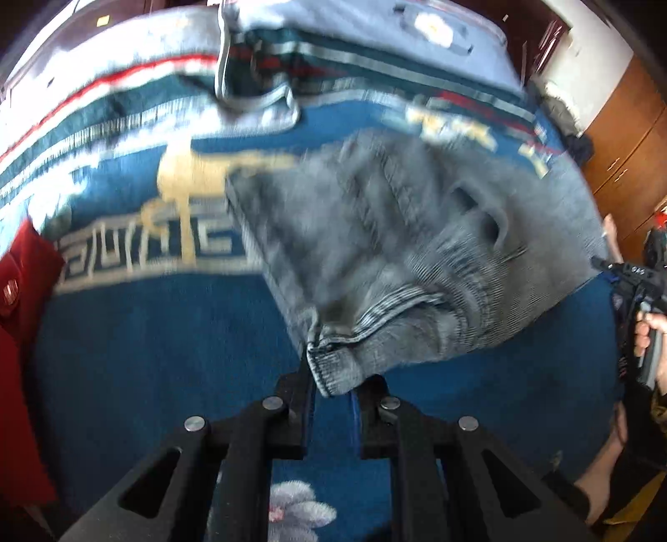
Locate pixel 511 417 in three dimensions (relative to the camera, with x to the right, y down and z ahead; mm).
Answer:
(145, 104, 146)

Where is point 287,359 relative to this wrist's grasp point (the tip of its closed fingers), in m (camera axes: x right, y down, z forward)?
(-0.024, 0.008, 0.014)

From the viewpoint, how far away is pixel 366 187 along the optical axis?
148mm

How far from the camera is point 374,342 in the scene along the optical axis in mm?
99

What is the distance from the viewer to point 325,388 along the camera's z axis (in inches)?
3.76

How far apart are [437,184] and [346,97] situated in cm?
23.0

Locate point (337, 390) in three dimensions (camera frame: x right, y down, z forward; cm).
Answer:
(0.3, 4.1, 9.5)

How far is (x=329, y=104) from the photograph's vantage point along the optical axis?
26.7 centimetres

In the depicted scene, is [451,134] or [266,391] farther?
[451,134]

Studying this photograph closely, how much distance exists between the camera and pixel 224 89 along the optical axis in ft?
0.68

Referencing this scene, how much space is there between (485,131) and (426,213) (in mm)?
353

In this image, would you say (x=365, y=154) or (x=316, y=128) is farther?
(x=316, y=128)

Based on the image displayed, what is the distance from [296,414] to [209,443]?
0.03 metres

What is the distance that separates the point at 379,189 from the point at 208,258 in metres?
0.12

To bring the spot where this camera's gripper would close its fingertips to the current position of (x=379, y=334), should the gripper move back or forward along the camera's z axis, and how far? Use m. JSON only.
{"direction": "back", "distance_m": 0.031}

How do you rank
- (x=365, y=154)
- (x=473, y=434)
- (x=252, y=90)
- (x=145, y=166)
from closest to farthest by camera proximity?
(x=473, y=434) → (x=365, y=154) → (x=145, y=166) → (x=252, y=90)

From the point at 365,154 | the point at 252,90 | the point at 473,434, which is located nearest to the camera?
the point at 473,434

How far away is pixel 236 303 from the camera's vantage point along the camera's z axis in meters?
0.15

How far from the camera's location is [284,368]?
14.2 centimetres

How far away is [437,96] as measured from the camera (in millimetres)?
320

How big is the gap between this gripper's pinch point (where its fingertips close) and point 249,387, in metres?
0.05

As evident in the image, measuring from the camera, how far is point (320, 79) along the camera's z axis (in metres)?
0.28

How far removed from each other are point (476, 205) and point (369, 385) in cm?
13.8

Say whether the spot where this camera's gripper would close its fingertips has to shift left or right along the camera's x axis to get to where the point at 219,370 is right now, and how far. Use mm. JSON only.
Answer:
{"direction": "left", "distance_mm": 64}

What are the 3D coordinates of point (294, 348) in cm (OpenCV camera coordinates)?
(-2.0, 3.7, 14.8)

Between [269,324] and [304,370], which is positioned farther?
[269,324]

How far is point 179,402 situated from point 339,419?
96 millimetres
